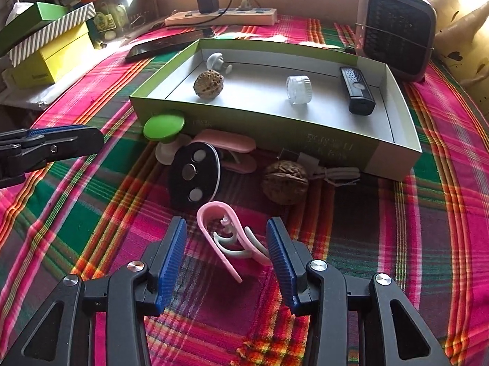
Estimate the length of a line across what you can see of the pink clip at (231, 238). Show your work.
Actual span ≈ 2.3 cm
Edge pixels: (214, 250), (248, 227)
Span in pixels = √((248 − 214)² + (250 − 227)²) = 41 px
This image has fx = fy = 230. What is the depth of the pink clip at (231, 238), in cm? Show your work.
Distance from the camera = focal length × actual span ÷ span in pixels = 230 × 2.3 ÷ 41 = 12.9 cm
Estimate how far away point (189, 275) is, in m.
0.121
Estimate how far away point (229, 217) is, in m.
0.124
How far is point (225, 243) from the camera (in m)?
0.119
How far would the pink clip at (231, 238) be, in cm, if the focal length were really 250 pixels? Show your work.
Distance from the camera = focal length × actual span ÷ span in pixels = 250 × 2.3 ÷ 41 = 14.0 cm
